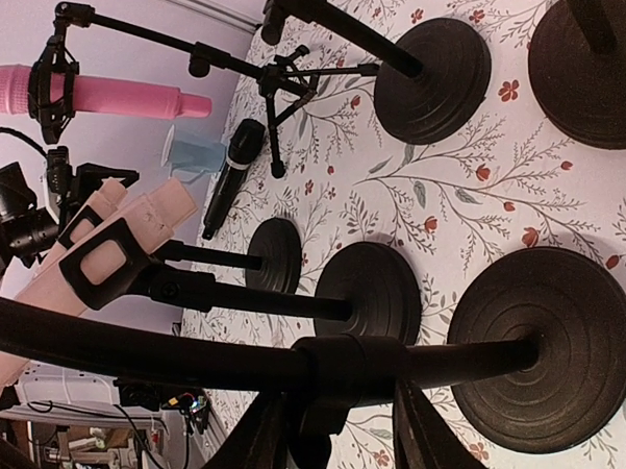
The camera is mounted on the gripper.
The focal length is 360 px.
<question>In standard image pixel coordinates, would the check x(the black microphone at x=246, y=143) > x(the hot pink microphone at x=126, y=98) pass?</question>
<answer>Yes</answer>
<question>Which would survive longer if the image were gradually cropped from the right: the black microphone at x=246, y=143 or the hot pink microphone at x=126, y=98?</question>
<answer>The hot pink microphone</answer>
<question>If a torch held at the camera lights two identical objects, which ends up lit more strongly, the black microphone at x=246, y=143 or the hot pink microphone at x=126, y=98?</question>
<answer>The hot pink microphone</answer>
<question>Compared with the black microphone at x=246, y=143, does the hot pink microphone at x=126, y=98 need the focus ring turned more toward minimum focus?</question>
<answer>Yes</answer>
